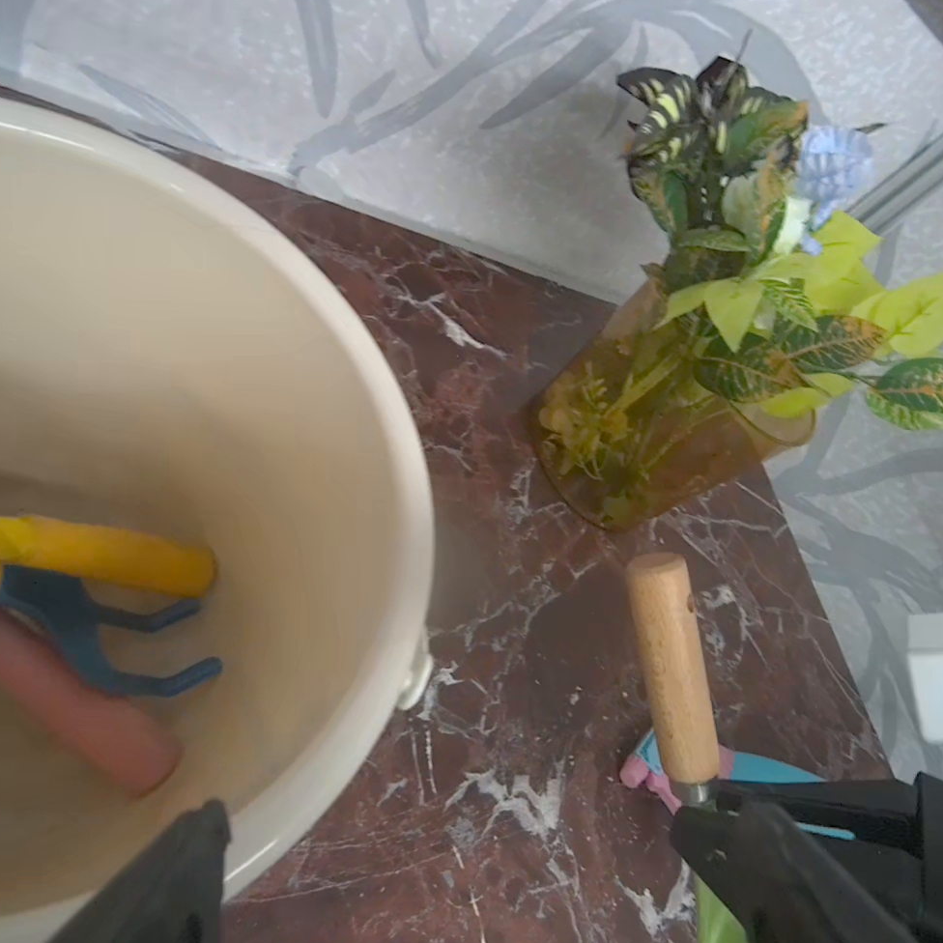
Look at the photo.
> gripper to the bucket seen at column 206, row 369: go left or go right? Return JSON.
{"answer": "left"}
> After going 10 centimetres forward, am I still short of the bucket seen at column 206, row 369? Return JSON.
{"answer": true}
